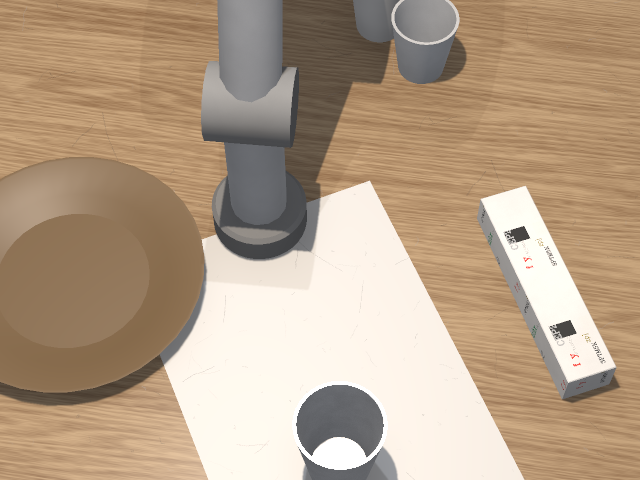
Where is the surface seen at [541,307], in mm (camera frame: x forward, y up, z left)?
(1184, -60, -197)

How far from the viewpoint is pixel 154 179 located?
1.27 meters

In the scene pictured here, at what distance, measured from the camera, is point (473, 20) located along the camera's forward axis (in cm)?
140.1

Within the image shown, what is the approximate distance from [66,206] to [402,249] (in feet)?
1.06

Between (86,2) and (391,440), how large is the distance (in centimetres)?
58.8

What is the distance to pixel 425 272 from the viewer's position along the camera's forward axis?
1245mm

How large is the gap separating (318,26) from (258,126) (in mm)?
341

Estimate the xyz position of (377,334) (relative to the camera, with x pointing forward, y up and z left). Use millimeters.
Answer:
(1212, -86, -52)

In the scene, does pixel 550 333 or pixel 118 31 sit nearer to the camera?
pixel 550 333

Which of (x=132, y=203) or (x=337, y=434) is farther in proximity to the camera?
(x=132, y=203)

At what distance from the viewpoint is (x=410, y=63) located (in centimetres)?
132.7

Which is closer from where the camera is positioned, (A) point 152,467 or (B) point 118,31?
(A) point 152,467

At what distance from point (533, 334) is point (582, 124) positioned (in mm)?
248

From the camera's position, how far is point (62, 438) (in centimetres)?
116.1

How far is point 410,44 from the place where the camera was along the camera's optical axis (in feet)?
4.25

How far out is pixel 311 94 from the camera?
135.2 cm

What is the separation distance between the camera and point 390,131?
1.33 meters
